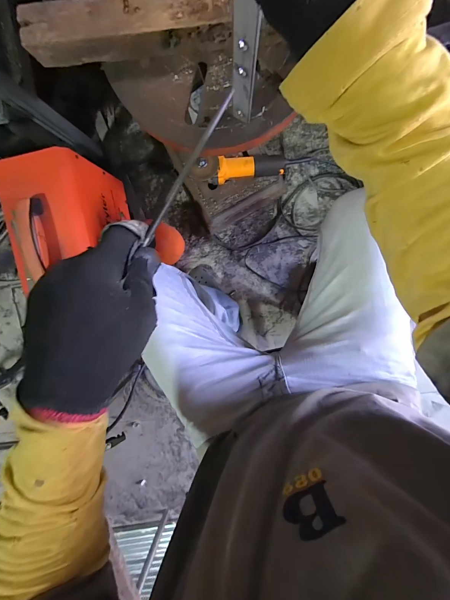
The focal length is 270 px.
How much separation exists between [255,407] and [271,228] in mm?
672

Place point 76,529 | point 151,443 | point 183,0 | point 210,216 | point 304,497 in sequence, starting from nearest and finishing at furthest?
point 304,497, point 76,529, point 183,0, point 210,216, point 151,443

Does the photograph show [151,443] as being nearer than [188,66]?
No

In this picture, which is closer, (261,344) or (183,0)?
(183,0)

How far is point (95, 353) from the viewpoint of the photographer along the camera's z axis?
18.8 cm

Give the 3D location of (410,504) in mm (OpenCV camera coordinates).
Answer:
(121, 133, 178)

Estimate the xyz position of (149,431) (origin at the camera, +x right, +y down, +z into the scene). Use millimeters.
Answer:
(-309, 539, 1106)

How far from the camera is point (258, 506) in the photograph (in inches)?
8.96

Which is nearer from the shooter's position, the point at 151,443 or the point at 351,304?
the point at 351,304

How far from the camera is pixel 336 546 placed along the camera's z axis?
169 millimetres

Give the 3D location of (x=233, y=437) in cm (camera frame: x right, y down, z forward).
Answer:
(1.3, 20.4, 40.4)

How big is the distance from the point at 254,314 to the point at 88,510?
2.616 ft

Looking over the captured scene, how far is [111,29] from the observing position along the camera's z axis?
1.040 feet

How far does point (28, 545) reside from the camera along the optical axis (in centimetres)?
21.9

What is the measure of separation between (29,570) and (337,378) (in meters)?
0.421

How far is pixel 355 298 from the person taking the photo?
44.5cm

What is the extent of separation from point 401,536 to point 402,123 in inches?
9.45

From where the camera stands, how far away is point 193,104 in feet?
1.179

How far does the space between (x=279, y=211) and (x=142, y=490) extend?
1276 mm

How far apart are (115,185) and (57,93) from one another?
0.940ft

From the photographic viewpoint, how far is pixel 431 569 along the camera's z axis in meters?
0.140

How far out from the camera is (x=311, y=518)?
7.60 inches

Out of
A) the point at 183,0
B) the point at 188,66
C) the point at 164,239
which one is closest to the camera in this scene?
the point at 183,0
